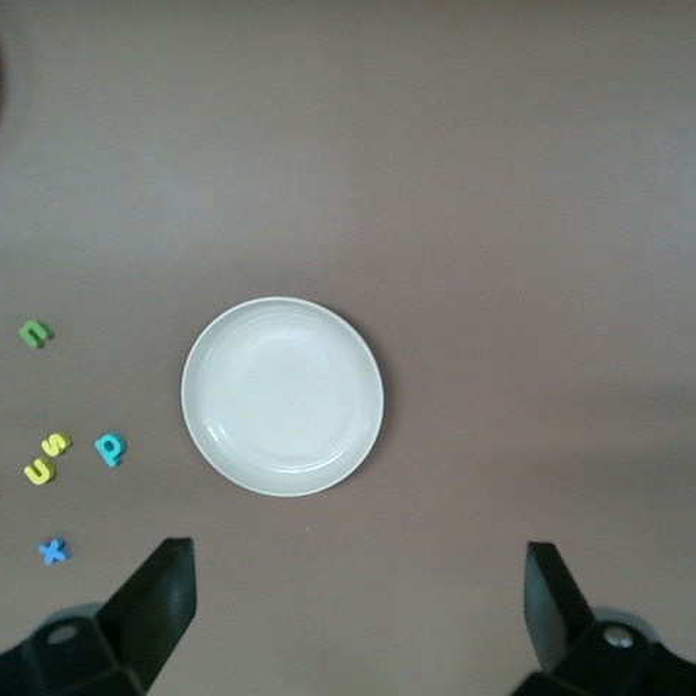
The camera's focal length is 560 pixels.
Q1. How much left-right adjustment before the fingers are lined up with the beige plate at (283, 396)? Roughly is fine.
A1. Left: 4 in

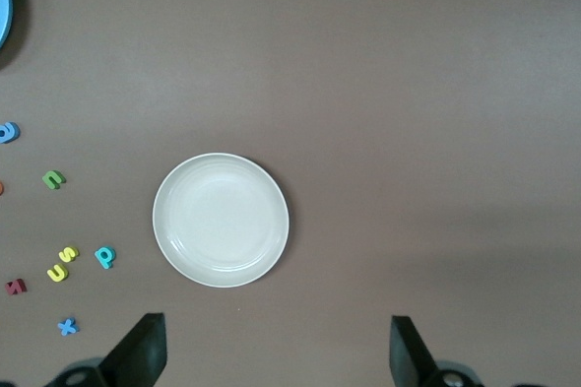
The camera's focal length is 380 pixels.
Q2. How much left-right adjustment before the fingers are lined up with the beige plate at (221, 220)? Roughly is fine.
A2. Left: 4 in

